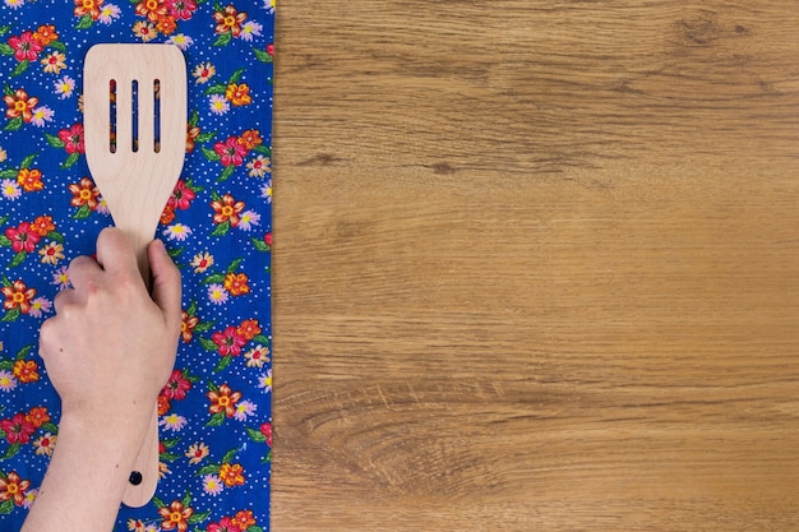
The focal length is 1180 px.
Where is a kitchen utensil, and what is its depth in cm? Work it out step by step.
Pixel: (137, 166)
Opposite edges: (133, 47), (144, 503)
Size in the image = √((144 - 133)² + (503 - 47)²) = 456 px
Real size ≈ 29.8 cm
Distance = focal length × real size / size in the image = 1180 × 29.8 / 456 = 77.1 cm
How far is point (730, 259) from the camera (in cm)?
79.3
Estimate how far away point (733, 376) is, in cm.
79.4
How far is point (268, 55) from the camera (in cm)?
78.1
